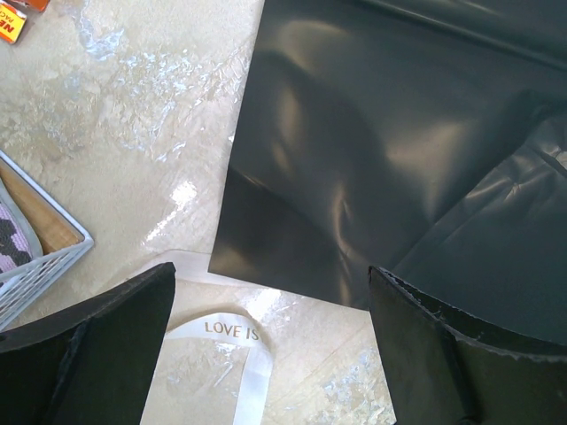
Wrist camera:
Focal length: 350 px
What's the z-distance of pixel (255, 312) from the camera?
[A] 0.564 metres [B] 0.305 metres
B
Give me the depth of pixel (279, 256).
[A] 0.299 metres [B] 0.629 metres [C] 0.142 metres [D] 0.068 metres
A
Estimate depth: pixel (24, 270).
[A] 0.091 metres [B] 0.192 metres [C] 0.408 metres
B
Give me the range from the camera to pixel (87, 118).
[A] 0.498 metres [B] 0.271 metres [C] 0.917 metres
B
